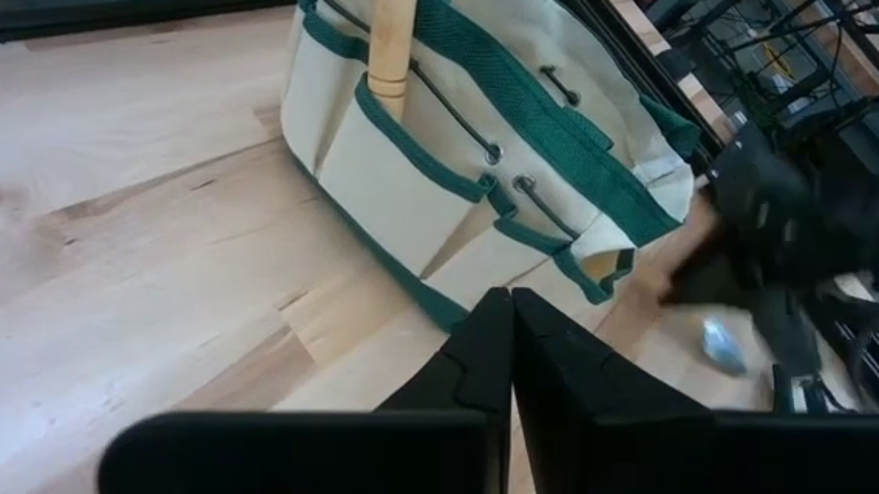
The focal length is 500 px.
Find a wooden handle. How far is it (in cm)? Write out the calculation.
Pixel: (393, 53)
Edge pixels: (372, 27), (412, 32)
Size in the image = sqrt((412 - 372)**2 + (32 - 27)**2) = 40 px
Physical size ~ 1.7 cm
Depth = focal length * physical size / size in the image = 500 * 1.7 / 40 = 21.2 cm
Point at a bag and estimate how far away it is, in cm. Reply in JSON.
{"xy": [510, 190], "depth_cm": 23.1}
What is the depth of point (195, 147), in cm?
29.0
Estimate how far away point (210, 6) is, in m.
0.34
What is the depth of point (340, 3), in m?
0.23
